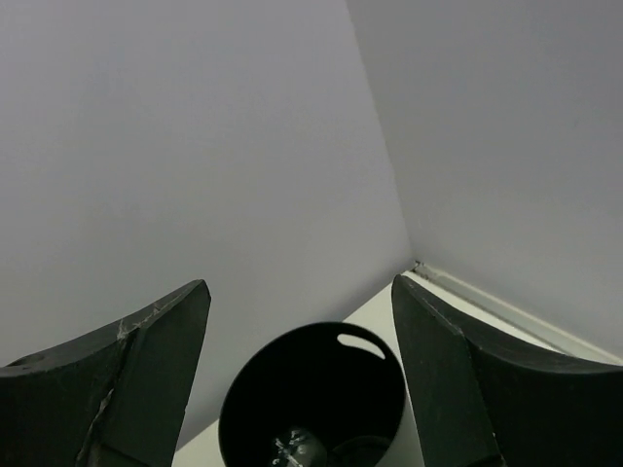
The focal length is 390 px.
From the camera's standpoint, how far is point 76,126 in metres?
0.46

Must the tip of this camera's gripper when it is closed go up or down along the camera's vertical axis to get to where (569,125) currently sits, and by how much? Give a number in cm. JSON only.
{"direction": "up", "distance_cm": 14.6}

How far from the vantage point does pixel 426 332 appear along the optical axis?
0.339ft

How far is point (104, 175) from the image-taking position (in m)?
0.49

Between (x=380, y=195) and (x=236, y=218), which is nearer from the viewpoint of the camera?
(x=236, y=218)

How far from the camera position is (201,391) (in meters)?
0.68

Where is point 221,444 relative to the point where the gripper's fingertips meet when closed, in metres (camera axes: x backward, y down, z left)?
(-0.216, 0.180, 0.083)

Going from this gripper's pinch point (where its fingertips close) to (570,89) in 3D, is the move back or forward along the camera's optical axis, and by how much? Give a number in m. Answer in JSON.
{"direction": "forward", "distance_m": 0.266}

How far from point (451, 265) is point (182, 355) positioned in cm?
73.4

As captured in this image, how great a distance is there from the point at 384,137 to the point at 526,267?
0.33 meters

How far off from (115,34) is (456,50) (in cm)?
42.8

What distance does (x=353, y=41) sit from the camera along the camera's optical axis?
618 millimetres

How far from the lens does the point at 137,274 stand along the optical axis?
0.56 m

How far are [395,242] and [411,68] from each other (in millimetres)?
353

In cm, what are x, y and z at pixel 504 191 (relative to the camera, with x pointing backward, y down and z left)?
(-56.9, -6.7, -28.5)

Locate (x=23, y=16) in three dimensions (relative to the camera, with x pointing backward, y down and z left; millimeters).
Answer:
(-400, -231, 304)

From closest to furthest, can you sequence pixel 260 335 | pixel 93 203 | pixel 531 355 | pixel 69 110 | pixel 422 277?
pixel 531 355, pixel 69 110, pixel 93 203, pixel 260 335, pixel 422 277

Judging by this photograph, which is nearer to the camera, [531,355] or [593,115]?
[531,355]

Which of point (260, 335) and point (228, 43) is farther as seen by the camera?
point (260, 335)

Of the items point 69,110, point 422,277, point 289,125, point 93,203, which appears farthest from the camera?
point 422,277

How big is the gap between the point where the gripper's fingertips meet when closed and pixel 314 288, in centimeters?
59.7

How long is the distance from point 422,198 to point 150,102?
0.50m

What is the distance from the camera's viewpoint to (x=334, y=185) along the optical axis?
68.7 centimetres

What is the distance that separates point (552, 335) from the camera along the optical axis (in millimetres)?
619

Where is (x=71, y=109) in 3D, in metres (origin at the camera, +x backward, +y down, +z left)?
(-0.450, -0.150, 0.286)

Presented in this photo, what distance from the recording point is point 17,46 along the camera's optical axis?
40.6 centimetres

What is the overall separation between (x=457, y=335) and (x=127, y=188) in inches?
20.37
